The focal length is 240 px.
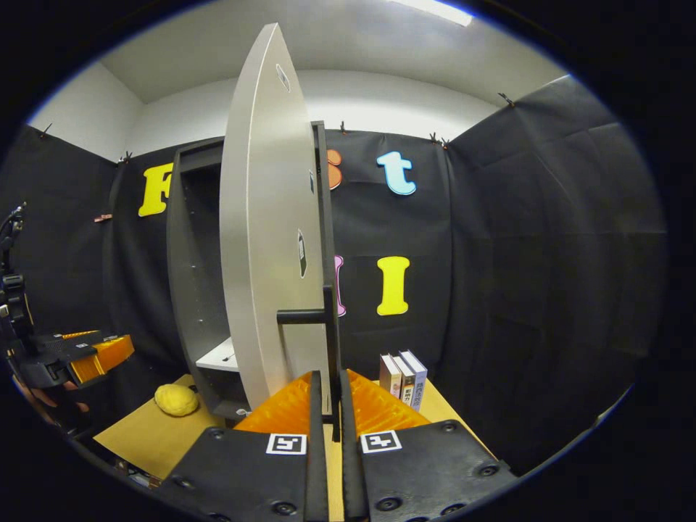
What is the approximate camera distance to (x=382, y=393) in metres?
0.100

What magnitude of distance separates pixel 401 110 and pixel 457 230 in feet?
3.035

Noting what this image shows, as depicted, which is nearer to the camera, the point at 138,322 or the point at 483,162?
the point at 138,322

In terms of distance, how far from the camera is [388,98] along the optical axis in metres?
1.158

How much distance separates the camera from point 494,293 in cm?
86.8

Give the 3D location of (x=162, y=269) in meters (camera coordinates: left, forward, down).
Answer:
(0.676, 0.657, 0.031)

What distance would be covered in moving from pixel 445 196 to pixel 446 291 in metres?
0.586

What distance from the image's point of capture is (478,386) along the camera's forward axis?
84.3cm

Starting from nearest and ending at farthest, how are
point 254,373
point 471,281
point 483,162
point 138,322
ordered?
1. point 254,373
2. point 138,322
3. point 483,162
4. point 471,281

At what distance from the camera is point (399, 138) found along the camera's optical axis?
44.91 inches

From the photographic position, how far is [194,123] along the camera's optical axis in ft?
2.400

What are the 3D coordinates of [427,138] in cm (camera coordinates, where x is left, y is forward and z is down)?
(-51.0, 119.2, -85.3)

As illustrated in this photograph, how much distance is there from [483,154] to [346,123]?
754mm

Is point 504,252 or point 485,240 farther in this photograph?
point 485,240

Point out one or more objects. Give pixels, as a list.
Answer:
- door (271, 238)
- tan table (148, 442)

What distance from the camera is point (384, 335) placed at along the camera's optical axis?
113.3 cm

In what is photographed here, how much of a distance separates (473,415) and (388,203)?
1.315 metres

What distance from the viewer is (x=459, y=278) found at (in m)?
1.140
